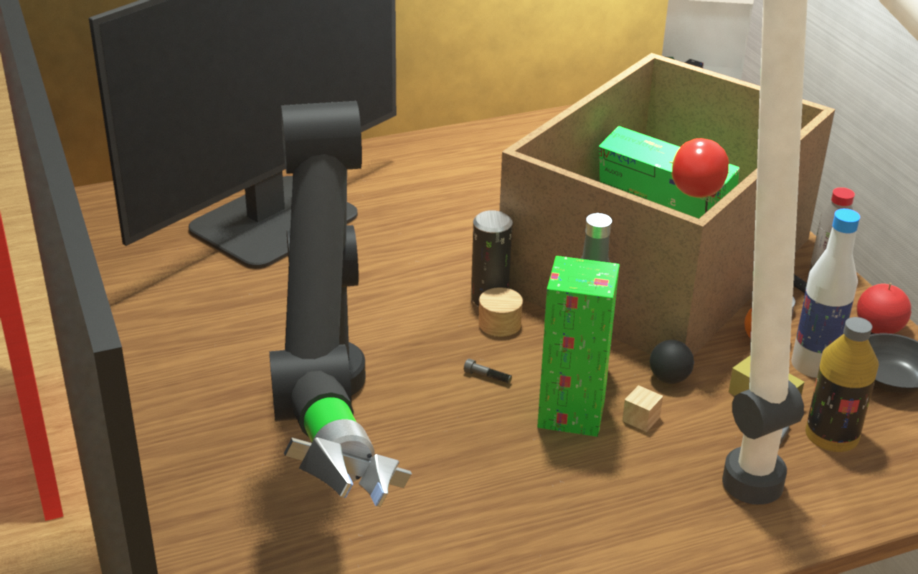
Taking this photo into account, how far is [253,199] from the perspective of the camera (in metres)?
1.958

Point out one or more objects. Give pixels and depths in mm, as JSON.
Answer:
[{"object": "bowl", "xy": [896, 362], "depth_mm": 1733}, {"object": "ball", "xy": [671, 361], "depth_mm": 1658}]

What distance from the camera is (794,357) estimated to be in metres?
1.724

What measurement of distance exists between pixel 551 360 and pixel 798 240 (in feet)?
1.904

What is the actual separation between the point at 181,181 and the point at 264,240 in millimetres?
176

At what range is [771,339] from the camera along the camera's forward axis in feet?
4.632

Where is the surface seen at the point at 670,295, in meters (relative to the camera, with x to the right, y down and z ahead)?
(0.272, 0.011, 1.676)

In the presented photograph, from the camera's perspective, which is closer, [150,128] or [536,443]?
[536,443]

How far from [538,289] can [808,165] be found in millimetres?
426

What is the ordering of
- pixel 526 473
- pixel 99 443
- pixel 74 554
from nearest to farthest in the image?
1. pixel 99 443
2. pixel 526 473
3. pixel 74 554

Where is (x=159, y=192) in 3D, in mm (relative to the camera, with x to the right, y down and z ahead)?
(-410, -129, 1787)

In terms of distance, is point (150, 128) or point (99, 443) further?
point (150, 128)

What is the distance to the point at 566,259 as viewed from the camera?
5.077 feet

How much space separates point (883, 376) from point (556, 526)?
1.720 ft

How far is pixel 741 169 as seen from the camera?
1990 millimetres

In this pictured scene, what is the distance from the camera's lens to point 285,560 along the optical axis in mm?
1428

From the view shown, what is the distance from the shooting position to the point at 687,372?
1667 millimetres

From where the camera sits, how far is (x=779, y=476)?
150.3 cm
